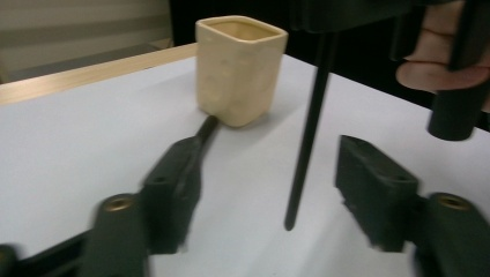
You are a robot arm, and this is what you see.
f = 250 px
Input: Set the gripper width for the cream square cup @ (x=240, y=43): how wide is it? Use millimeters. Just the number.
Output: 94
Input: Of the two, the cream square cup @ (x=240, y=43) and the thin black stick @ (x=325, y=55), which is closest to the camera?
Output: thin black stick
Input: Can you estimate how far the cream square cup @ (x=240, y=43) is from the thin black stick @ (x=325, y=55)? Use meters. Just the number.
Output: 0.166
